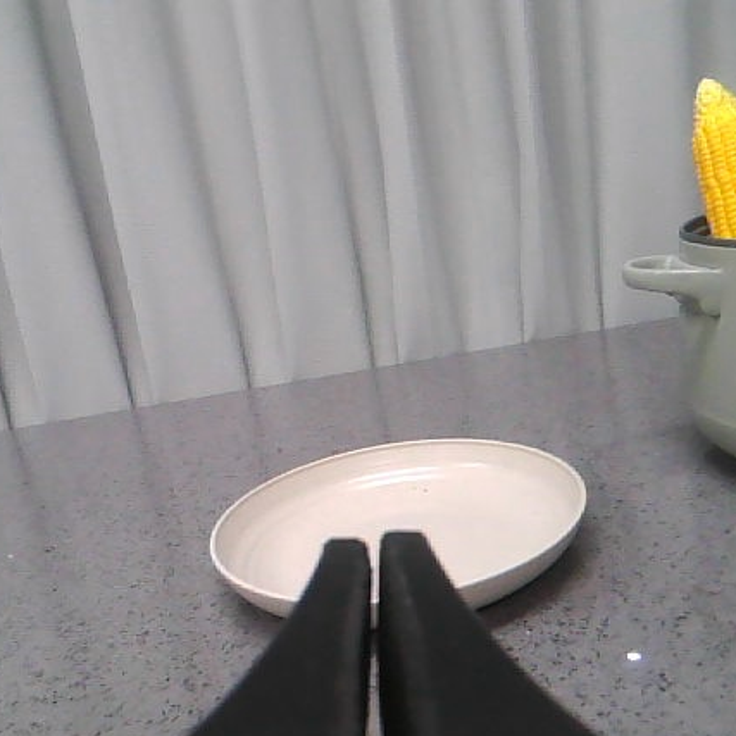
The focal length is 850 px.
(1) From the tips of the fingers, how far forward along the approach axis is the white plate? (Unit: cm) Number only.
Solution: 31.4
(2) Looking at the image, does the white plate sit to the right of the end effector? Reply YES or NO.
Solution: YES
